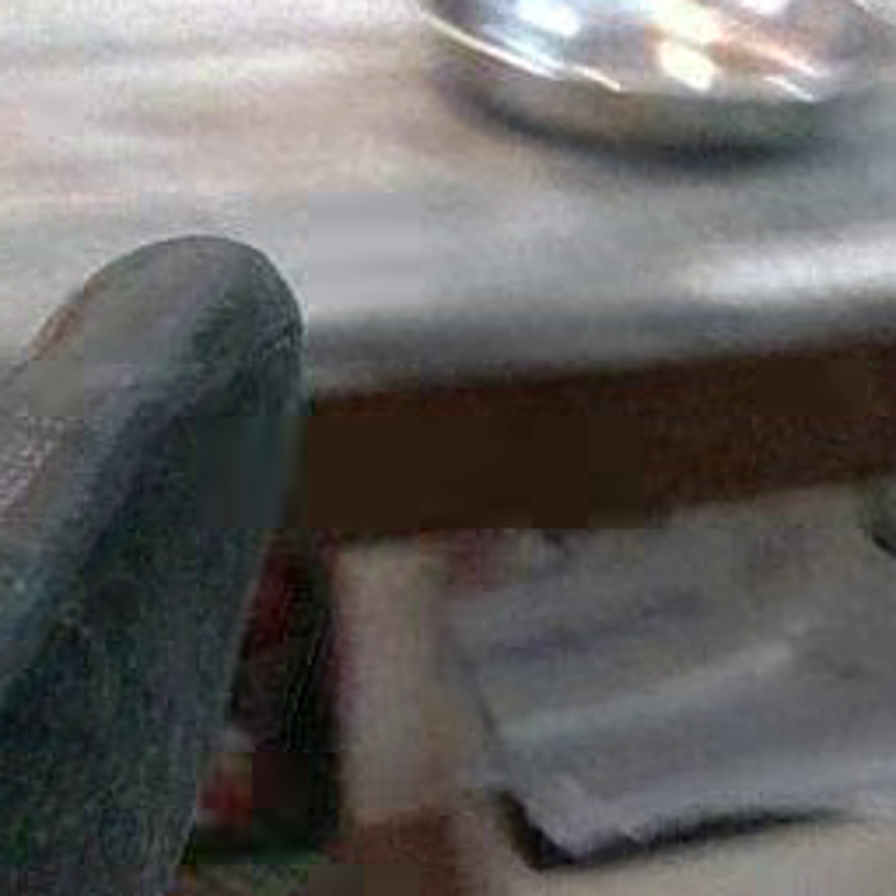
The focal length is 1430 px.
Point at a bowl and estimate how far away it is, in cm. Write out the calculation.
Pixel: (610, 36)
Opposite edges: (428, 16), (880, 69)
Size in the image = √((880 - 428)² + (69 - 16)²) = 455 px
Physical size ≈ 14.5 cm
Depth = focal length × physical size / size in the image = 1430 × 14.5 / 455 = 45.6 cm
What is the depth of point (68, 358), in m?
0.079
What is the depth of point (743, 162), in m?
0.419
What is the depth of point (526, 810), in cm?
78.7
